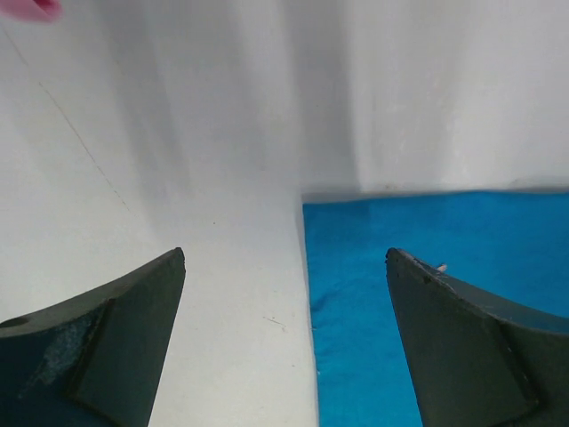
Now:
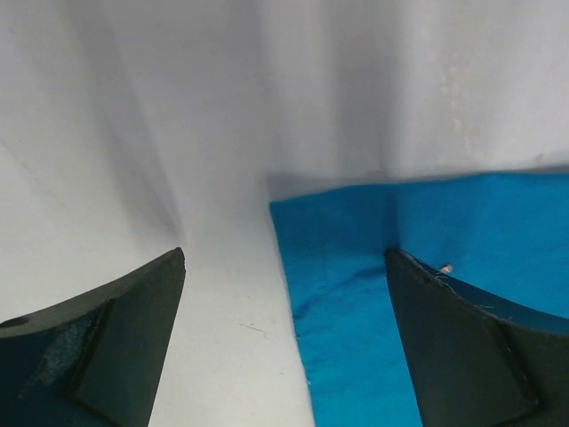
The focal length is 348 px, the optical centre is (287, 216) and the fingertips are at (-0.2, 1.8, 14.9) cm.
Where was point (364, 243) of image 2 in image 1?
[376, 244]
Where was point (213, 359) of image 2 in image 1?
[233, 351]
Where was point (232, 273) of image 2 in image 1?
[260, 269]
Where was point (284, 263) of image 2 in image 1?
[308, 261]
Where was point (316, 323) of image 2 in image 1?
[330, 316]
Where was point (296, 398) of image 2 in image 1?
[304, 391]
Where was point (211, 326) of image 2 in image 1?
[235, 318]
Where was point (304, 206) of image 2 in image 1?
[328, 211]
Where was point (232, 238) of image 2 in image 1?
[266, 238]
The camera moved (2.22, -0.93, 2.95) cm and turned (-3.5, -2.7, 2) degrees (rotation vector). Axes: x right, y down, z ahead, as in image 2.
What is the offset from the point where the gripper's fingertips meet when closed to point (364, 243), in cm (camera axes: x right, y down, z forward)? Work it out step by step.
Match in image 1: (376, 244)
Lens distortion: small
Without the rotation = (376, 244) rotated by (3.5, 2.7, -2) degrees = (394, 219)
Shift in x = 394 − 364 = 30 px
Pixels from centre = 394 − 287 = 107 px
Depth = (focal length × move right − pixels from centre × move ahead) / shift = (348 × 2.22 − 107 × 2.95) / 30 = (772.56 − 315.65) / 30 = 456.91 / 30 = 15.2 cm
Right of the camera = (x − centre x) × depth / focal length = (364 − 287) × 15.2 / 348 = 3.4 cm
Down from the camera = (y − centre y) × depth / focal length = (243 − 216) × 15.2 / 348 = 1.2 cm
Offset = (right, down, depth) − fingertips = (3.4, 1.2, 15.2) − (-0.2, 1.8, 14.9) = (3.6, -0.6, 0.3) cm
Between the fingers? maybe
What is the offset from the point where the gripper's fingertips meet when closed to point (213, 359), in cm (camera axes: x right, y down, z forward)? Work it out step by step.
Match in image 1: (233, 351)
Lens distortion: small
Without the rotation = (233, 351) rotated by (3.5, 2.7, -2) degrees = (255, 328)
Shift in x = 255 − 213 = 42 px
Pixels from centre = 255 − 287 = -32 px
Depth = (focal length × move right − pixels from centre × move ahead) / shift = (348 × 2.22 − (-32) × 2.95) / 42 = (772.56 − (-94.4)) / 42 = 866.96 / 42 = 20.6 cm
Right of the camera = (x − centre x) × depth / focal length = (213 − 287) × 20.6 / 348 = -4.4 cm
Down from the camera = (y − centre y) × depth / focal length = (359 − 216) × 20.6 / 348 = 8.5 cm
Offset = (right, down, depth) − fingertips = (-4.4, 8.5, 20.6) − (-0.2, 1.8, 14.9) = (-4.2, 6.7, 5.7) cm
Between the fingers? no
